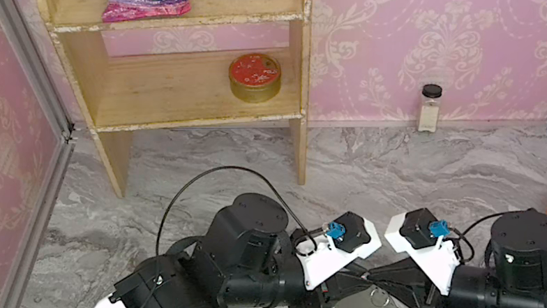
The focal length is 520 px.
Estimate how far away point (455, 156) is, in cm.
117.8
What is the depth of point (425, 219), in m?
0.521
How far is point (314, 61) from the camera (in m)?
1.139
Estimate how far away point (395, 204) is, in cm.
109.0
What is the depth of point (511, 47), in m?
1.106
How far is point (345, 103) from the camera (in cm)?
123.3
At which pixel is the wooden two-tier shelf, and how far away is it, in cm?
(121, 96), 99.0 cm
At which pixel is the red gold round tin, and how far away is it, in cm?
(254, 79), 96.5 cm
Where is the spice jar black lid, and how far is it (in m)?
(430, 93), 1.173 m
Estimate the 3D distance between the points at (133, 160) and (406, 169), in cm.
61.3
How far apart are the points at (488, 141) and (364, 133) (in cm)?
28.6
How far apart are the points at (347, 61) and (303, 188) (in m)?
0.293
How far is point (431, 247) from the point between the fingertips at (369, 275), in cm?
12.9
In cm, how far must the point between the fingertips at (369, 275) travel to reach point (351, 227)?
14.0
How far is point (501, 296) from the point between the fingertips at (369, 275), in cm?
16.0
